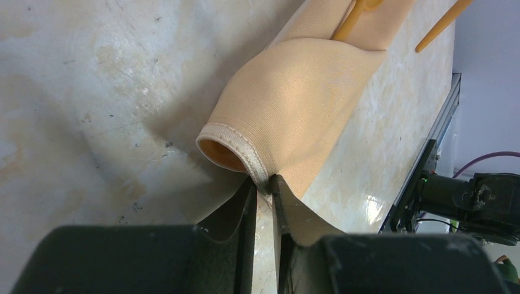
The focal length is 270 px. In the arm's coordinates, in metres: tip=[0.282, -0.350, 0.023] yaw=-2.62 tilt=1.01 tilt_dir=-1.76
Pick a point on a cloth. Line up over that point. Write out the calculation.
Cloth: pixel (271, 131)
Where the gripper would land: (254, 178)
Gap right in the picture ~ -0.009 m (measured in the arm's xy plane; from this camera angle, the point appears right of the landing spot)
Gap up in the picture ~ 0.031 m
Picture right, in the arm's axes = (cos(yaw), sin(yaw)) = (cos(-2.62), sin(-2.62)) = (-0.867, -0.498)
Picture up, in the arm's axes = (-sin(yaw), cos(yaw)) = (0.498, -0.867)
Move = gap right * picture right + gap up * picture up = -0.009 * (-0.867, -0.498) + 0.031 * (0.498, -0.867) = (0.023, -0.022) m
Goal = tip + move = (0.282, -0.350) + (0.023, -0.022) = (0.305, -0.372) m
Length of the move = sqrt(0.023**2 + (-0.022)**2) = 0.032 m
Lined up before moving (within 0.02 m)? 0.032 >= 0.02, so no
